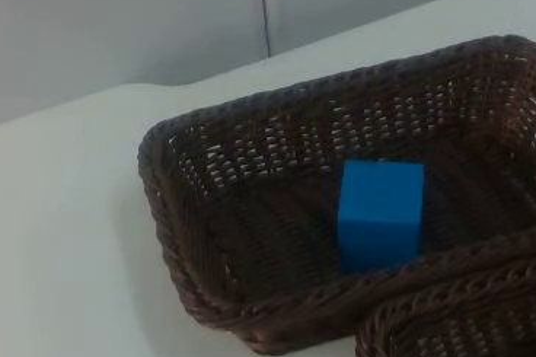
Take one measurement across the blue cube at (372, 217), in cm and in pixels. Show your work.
True size: about 4.9 cm
Opposite edges: (338, 216), (421, 219)
Apparent size = sqrt((421 - 338)^2 + (219 - 216)^2) = 83 px
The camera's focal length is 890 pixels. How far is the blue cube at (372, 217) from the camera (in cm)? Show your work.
Distance from the camera = focal length * true size / apparent size = 890 * 4.9 / 83 = 52.5 cm
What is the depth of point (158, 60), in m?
0.749
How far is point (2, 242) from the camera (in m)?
0.633
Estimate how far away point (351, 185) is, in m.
0.544
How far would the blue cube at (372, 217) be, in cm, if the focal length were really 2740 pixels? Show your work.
Distance from the camera = focal length * true size / apparent size = 2740 * 4.9 / 83 = 161.8 cm
